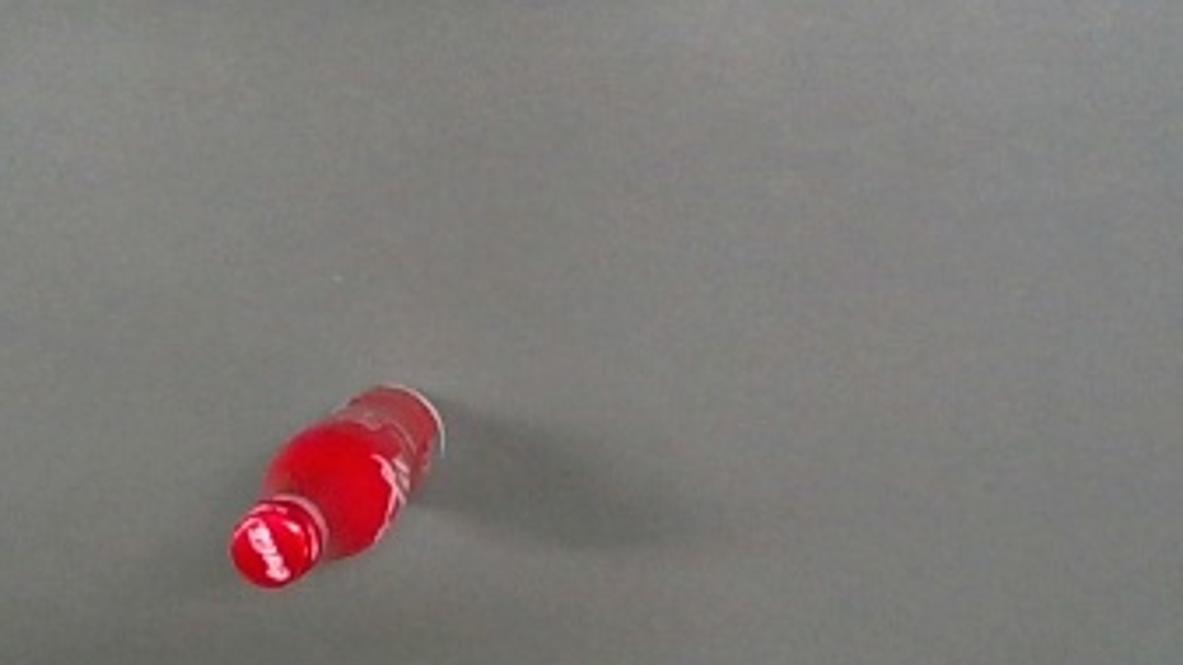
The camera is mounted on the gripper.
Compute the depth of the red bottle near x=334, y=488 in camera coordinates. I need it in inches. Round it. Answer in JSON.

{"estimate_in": 19}

